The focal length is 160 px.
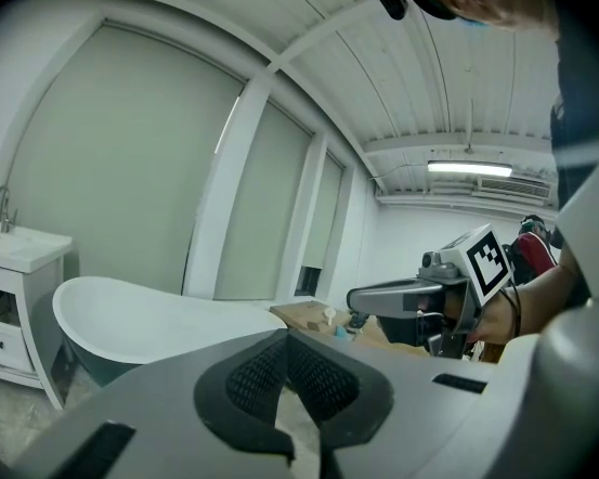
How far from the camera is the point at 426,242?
2804 mm

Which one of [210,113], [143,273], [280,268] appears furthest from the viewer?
[280,268]

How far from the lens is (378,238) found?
3364mm

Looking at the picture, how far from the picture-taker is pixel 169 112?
0.826 m

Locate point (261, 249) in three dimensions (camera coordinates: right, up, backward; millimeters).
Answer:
(-377, -102, -1595)

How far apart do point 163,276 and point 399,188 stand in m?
4.214

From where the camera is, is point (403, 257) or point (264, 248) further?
point (403, 257)

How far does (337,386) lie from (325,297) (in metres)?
2.442

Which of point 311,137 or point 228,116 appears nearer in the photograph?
point 228,116

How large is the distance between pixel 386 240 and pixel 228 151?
3275 millimetres

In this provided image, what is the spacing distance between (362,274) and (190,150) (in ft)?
10.777

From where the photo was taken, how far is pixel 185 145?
3.194 feet

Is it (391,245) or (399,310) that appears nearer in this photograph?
(399,310)

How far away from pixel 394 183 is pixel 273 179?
9.264 feet

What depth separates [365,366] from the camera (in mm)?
61

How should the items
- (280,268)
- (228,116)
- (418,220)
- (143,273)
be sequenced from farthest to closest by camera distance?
(418,220)
(280,268)
(228,116)
(143,273)

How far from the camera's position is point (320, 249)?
7.654 feet

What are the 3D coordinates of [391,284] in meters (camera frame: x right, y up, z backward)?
(0.116, -0.055, -0.189)

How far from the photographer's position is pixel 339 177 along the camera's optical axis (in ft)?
8.343

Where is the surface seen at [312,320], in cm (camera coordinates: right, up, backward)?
(11.0, -63.9, -121.3)

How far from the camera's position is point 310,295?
245.3 cm

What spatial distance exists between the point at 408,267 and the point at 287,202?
270.8cm

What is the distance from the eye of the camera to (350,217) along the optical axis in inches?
98.56
